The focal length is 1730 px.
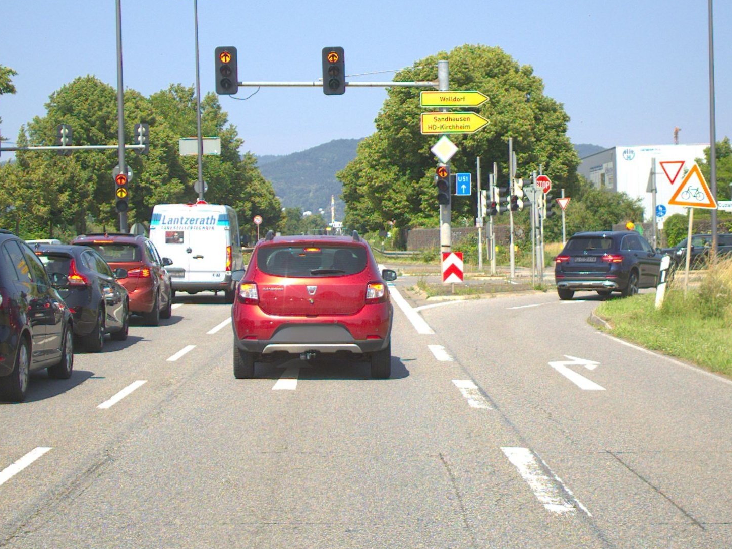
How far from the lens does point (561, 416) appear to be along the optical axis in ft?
48.8

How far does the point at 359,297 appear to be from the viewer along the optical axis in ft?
59.4

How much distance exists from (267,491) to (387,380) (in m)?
7.88

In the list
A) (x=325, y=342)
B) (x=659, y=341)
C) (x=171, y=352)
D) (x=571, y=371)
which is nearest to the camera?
(x=325, y=342)

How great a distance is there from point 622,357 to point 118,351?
6.60 m

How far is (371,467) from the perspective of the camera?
11483mm

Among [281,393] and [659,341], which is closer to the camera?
[281,393]

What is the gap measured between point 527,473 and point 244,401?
5710 mm

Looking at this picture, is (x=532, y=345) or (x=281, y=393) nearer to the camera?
(x=281, y=393)

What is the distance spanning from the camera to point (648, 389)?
685 inches

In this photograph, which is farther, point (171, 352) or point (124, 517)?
point (171, 352)

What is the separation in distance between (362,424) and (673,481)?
377 centimetres

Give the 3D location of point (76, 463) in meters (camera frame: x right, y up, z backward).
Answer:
(-1.96, -1.27, -11.68)

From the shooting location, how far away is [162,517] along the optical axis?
943cm

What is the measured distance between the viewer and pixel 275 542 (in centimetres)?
871

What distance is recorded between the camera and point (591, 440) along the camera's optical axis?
13047 millimetres

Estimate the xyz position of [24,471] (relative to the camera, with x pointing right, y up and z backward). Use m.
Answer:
(-2.22, -1.28, -11.24)

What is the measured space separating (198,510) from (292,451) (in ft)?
8.71

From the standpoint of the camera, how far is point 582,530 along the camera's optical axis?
895 centimetres

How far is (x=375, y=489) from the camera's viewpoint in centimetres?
1047

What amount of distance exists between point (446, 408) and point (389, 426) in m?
1.73

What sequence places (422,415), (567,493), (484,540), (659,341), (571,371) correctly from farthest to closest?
(659,341), (571,371), (422,415), (567,493), (484,540)

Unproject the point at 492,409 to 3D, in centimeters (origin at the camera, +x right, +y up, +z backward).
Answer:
(112, -119, -1531)
